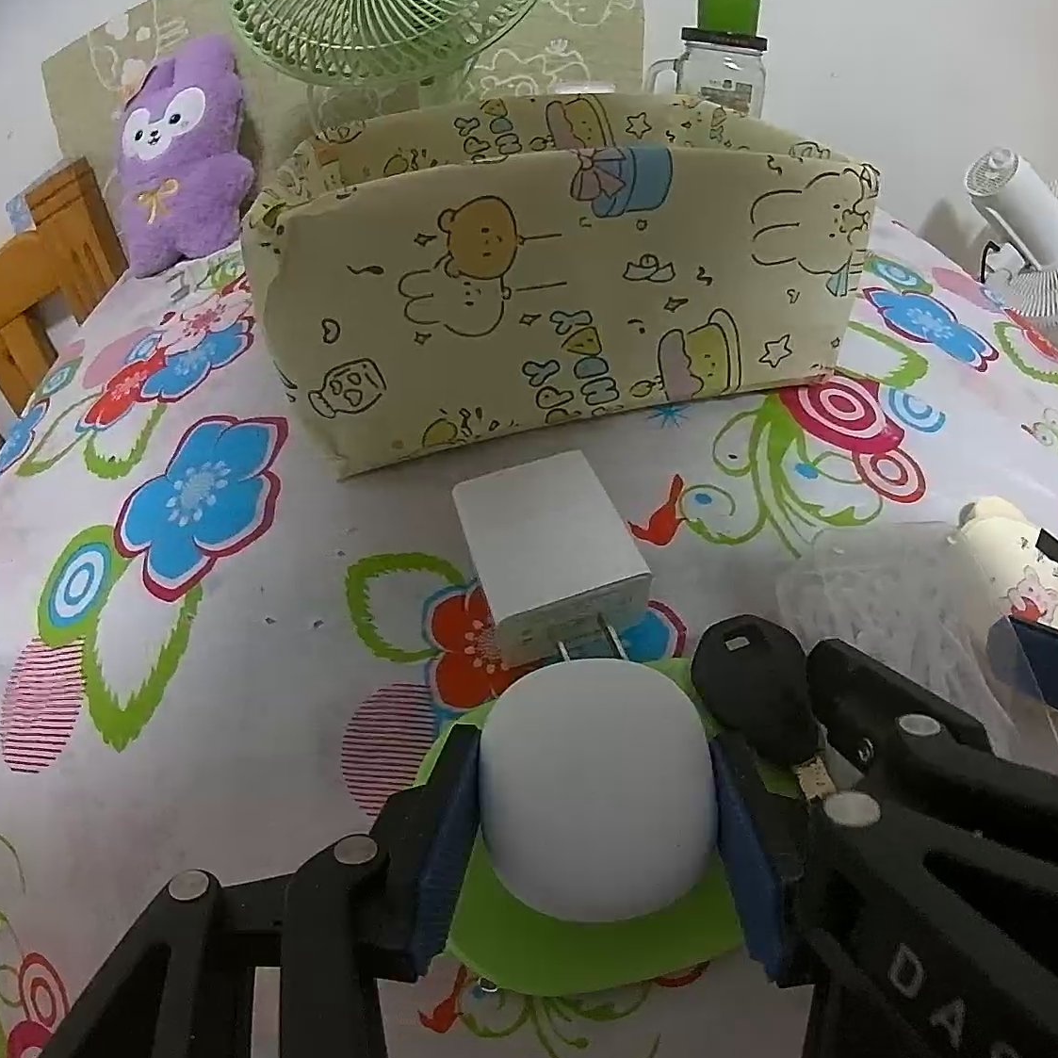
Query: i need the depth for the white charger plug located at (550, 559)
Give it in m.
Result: Approximately 0.140 m
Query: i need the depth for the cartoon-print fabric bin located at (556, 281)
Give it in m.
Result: Approximately 0.145 m
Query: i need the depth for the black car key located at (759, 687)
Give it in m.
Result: Approximately 0.130 m
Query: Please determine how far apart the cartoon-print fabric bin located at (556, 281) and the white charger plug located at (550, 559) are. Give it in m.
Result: Approximately 0.079 m
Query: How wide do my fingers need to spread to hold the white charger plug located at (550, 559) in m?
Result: Approximately 0.039 m
